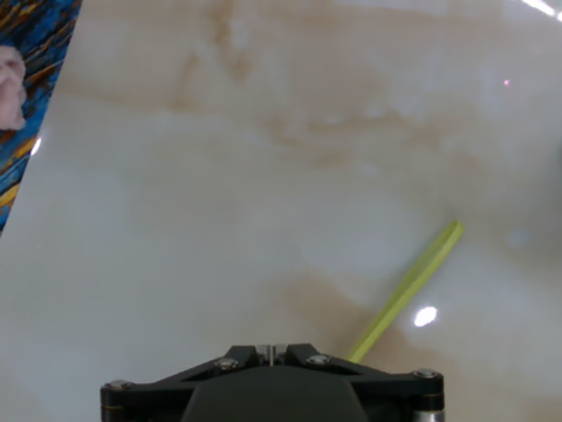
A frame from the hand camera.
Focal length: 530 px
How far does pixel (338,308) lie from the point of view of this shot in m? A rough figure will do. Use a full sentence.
Seen from the camera, pixel (338,308) lies at a depth of 0.32 m.
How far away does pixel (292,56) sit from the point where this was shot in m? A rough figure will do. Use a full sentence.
The z-distance from the camera to pixel (292,56) is 0.32 m.
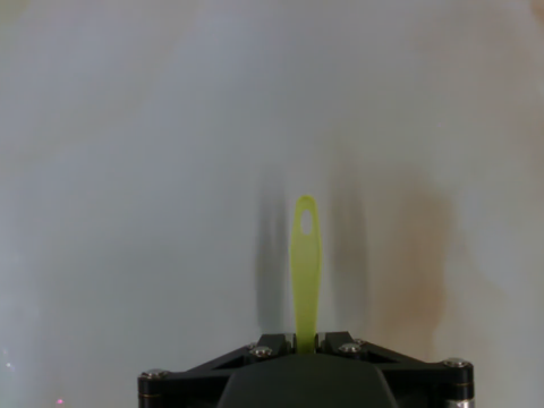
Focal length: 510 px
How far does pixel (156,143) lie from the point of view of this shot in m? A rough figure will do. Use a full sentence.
Seen from the camera, pixel (156,143) lies at a depth of 0.30 m.
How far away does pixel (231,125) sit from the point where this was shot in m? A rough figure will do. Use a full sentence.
The z-distance from the camera to pixel (231,125) is 0.30 m.
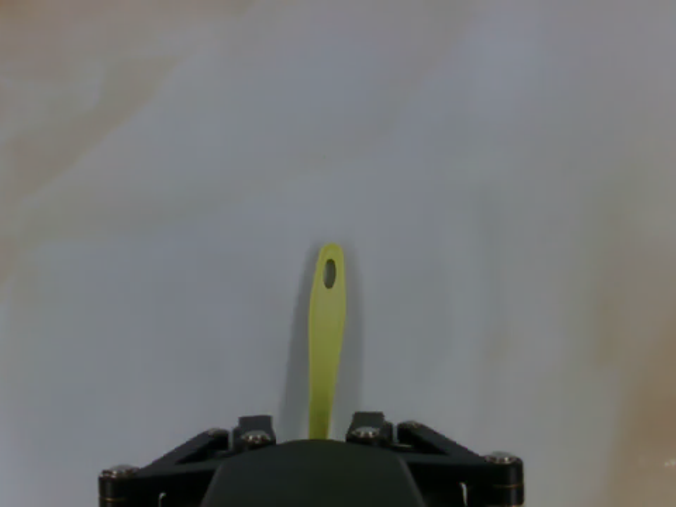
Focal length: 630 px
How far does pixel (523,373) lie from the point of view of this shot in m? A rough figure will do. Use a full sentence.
Seen from the camera, pixel (523,373) lies at a depth of 0.31 m.
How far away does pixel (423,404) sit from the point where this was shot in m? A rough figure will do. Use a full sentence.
The z-distance from the camera to pixel (423,404) is 0.31 m.
